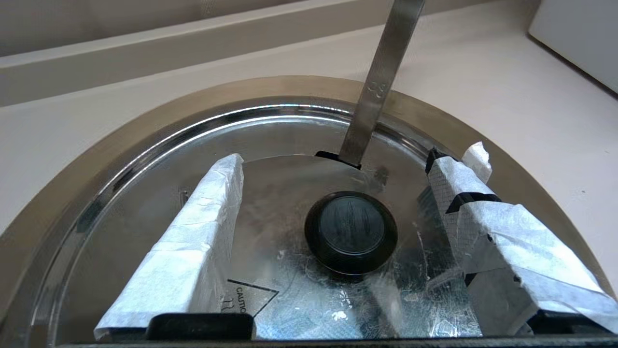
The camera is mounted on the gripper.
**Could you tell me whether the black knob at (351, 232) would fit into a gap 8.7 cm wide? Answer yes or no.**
Yes.

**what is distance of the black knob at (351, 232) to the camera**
Approximately 14.9 cm.

